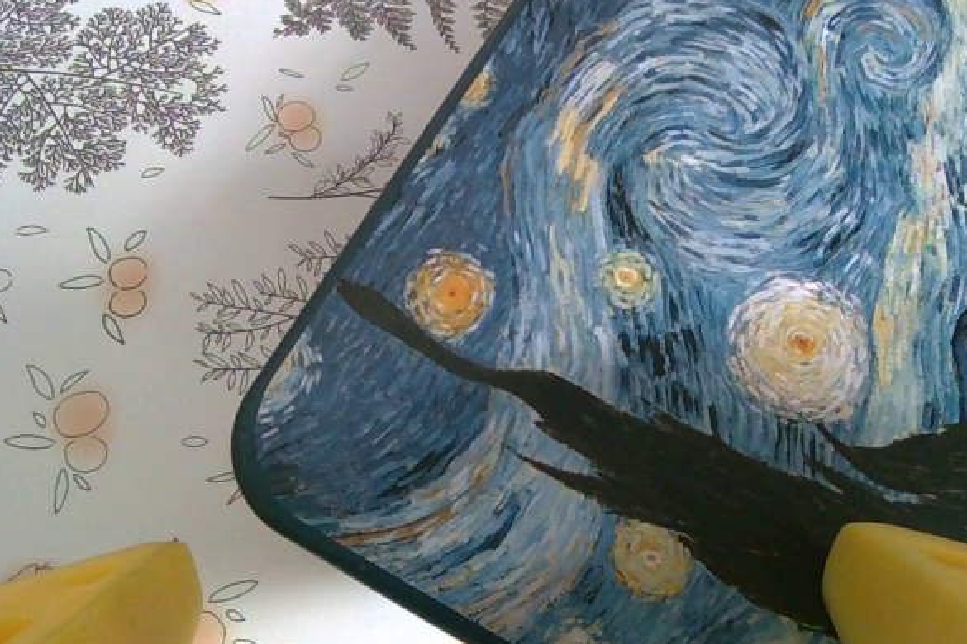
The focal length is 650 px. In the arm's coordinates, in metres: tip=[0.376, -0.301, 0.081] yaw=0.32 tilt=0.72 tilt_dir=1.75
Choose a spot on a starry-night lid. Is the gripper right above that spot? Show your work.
Starry-night lid: pixel (673, 311)
Where the gripper would land: (514, 568)
Error right in the image ≈ 0.024 m
Error up in the image ≈ 0.037 m
Image right, in the arm's axes = (cos(yaw), sin(yaw)) = (cos(0.32), sin(0.32)) = (0.949, 0.315)
Image up, in the arm's axes = (-sin(yaw), cos(yaw)) = (-0.315, 0.949)
Move = error right * image right + error up * image up = 0.024 * (0.949, 0.315) + 0.037 * (-0.315, 0.949) = (0.011, 0.043) m
Goal = tip + move = (0.376, -0.301) + (0.011, 0.043) = (0.387, -0.258) m
Distance to move = sqrt(0.011^2 + 0.043^2) = 0.044 m
Lined up (within 0.02 m)? 0.044 >= 0.02, so no
